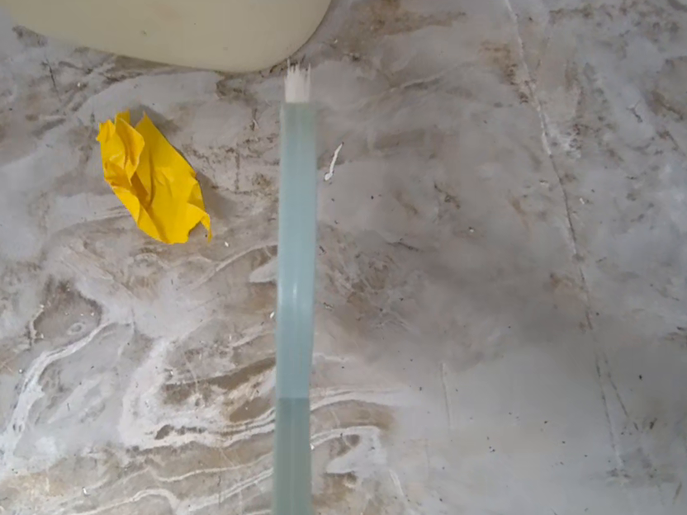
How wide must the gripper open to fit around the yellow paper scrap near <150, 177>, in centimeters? 3.7 centimeters
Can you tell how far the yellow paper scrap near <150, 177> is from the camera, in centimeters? 27.8 centimeters
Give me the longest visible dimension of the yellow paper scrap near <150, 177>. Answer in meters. 0.061 meters
